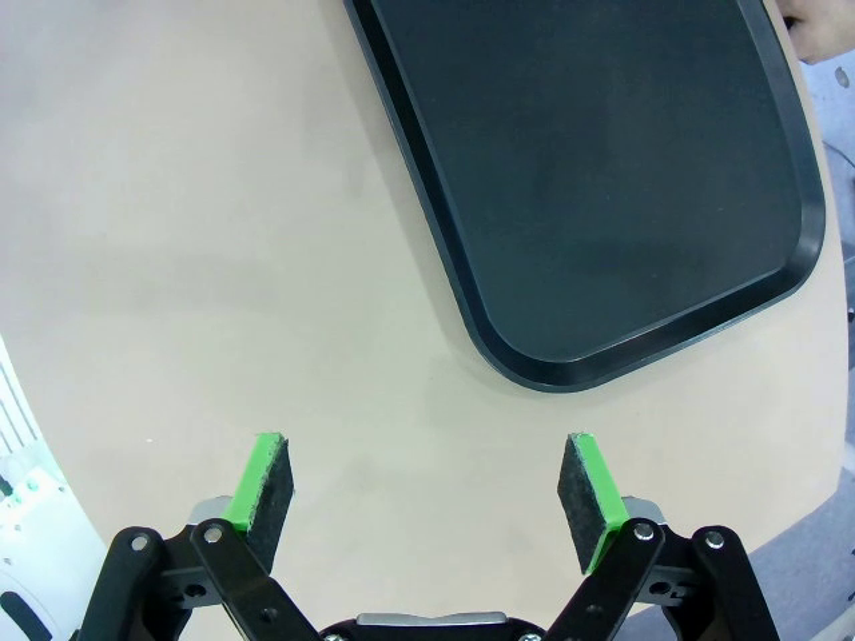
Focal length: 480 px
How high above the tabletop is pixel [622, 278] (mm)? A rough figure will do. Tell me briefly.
Pixel [622, 278] is 0 millimeters above the tabletop.
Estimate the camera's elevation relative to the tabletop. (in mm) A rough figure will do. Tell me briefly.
The lens's height over the tabletop is 253 millimeters.
